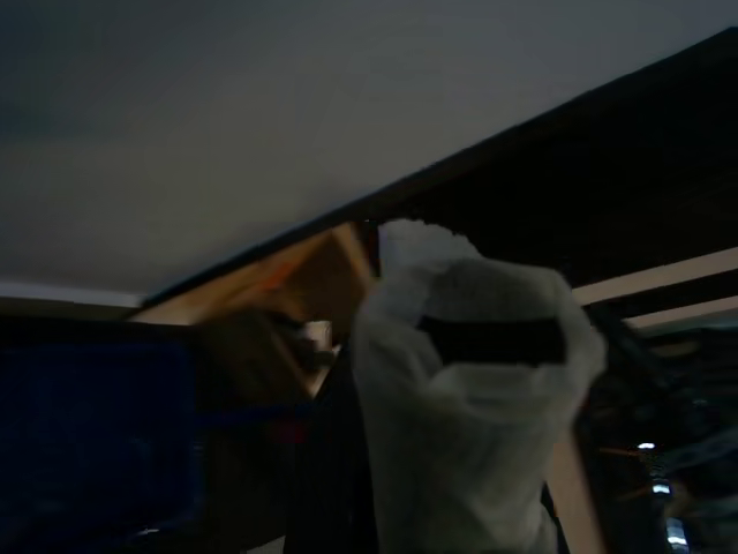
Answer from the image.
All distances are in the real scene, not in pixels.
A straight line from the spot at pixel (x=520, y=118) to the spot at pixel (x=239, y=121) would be 7.3 inches long.
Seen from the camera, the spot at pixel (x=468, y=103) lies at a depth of 11.6 inches.
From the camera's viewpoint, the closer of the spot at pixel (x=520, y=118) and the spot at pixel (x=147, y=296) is the spot at pixel (x=520, y=118).
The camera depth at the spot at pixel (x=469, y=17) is 8.9 inches.
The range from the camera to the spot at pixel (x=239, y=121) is 10.8 inches.
